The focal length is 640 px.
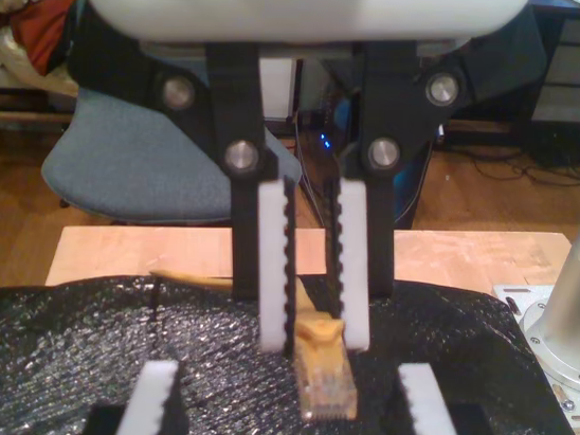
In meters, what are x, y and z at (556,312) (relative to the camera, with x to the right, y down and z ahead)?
(0.251, 0.090, 0.606)

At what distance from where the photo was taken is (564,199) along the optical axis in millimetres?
2145

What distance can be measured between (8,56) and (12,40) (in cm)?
4.6

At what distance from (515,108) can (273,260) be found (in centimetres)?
238.1

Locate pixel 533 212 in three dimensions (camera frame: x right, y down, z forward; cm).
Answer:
(78.0, -1.7, 206.5)

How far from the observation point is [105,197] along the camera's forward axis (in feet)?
3.947

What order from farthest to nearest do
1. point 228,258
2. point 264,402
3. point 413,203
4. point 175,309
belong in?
point 413,203
point 228,258
point 175,309
point 264,402

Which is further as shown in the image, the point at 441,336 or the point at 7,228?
the point at 7,228

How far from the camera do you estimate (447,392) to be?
488mm

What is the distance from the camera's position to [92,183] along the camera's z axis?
1230mm

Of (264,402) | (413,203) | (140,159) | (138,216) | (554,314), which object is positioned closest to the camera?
(264,402)

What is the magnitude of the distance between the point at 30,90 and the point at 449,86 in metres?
2.261

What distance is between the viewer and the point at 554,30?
6.958 feet

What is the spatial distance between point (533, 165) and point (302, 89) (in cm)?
89.6

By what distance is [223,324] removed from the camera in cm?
51.9

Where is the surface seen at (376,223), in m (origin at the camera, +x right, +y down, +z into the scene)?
(0.019, 0.001, 0.142)

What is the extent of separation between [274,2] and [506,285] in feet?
2.149

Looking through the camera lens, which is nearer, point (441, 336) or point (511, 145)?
point (441, 336)

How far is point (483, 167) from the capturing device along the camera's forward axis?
2.260m

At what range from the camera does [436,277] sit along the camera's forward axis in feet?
2.358

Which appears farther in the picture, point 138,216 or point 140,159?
point 140,159

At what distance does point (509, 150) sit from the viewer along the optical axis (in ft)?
7.781

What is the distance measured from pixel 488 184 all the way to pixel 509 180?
9.3 centimetres
